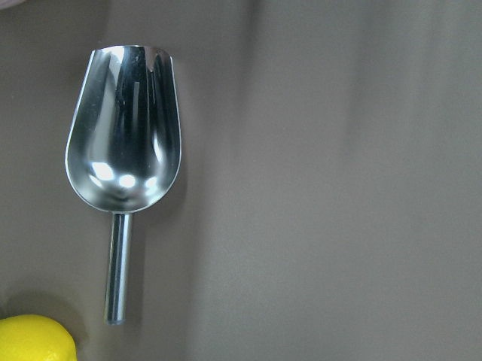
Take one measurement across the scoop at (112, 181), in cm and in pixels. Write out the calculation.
Real size ≈ 8.5 cm
Endpoints: (66, 172), (167, 192)
Size in pixels = sqrt((167 - 66)^2 + (192 - 172)^2) = 103 px
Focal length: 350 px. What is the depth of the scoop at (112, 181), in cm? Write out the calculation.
Depth = focal length * real size / size in pixels = 350 * 8.5 / 103 = 28.9 cm
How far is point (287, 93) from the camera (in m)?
0.31
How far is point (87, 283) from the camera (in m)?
0.35
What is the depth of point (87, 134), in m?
0.29
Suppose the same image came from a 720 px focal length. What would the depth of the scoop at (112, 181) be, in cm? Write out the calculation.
Depth = focal length * real size / size in pixels = 720 * 8.5 / 103 = 59.4 cm
